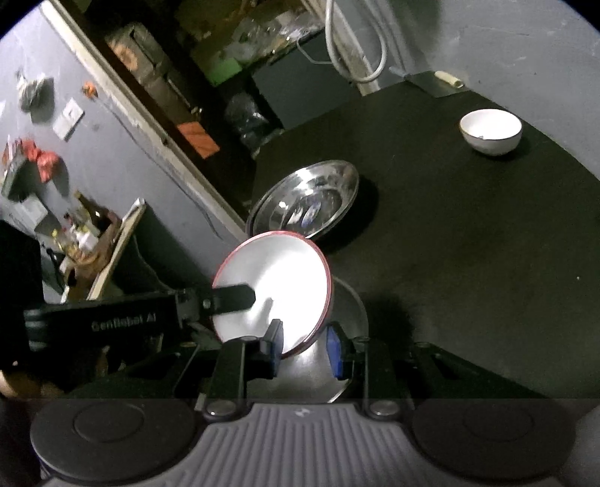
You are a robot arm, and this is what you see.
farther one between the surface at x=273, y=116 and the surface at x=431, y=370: The surface at x=273, y=116
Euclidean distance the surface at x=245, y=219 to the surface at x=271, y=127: 82.5 centimetres
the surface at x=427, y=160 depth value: 31.4 centimetres
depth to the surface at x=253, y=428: 4.8 centimetres
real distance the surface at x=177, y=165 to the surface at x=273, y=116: 98.1 centimetres
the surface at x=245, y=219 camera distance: 120.3 centimetres
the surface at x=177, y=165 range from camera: 90.9 centimetres
